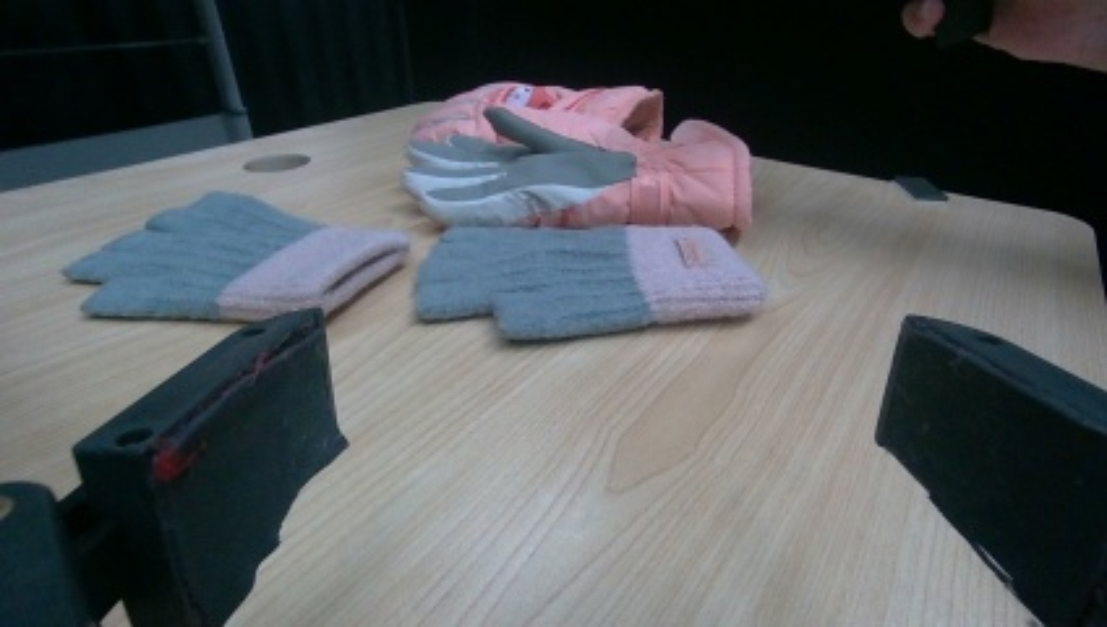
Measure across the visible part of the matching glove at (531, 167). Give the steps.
Actual span ≈ 20.5 cm
Endpoints: (413, 166), (748, 170)
Apparent span = √((748 - 413)² + (170 - 166)²) = 335 px
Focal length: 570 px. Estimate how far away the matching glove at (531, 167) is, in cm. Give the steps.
Depth = focal length · actual span / apparent span = 570 · 20.5 / 335 = 34.9 cm
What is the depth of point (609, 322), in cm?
23.9
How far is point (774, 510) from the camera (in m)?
0.16
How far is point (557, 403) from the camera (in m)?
0.20
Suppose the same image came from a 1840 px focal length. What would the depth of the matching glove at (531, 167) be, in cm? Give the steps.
Depth = focal length · actual span / apparent span = 1840 · 20.5 / 335 = 112.6 cm
